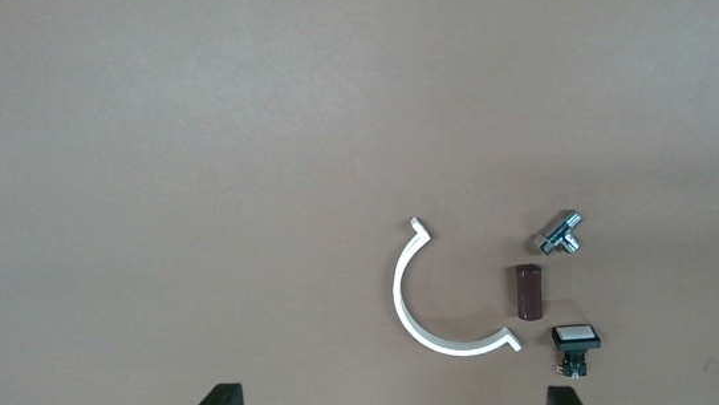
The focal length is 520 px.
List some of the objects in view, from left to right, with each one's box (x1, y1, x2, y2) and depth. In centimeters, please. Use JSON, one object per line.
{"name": "white curved plastic piece", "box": [393, 218, 521, 356], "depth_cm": 58.7}
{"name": "dark brown cylinder", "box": [516, 264, 543, 321], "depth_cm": 59.2}
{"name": "black electronic component", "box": [552, 324, 601, 378], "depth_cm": 60.0}

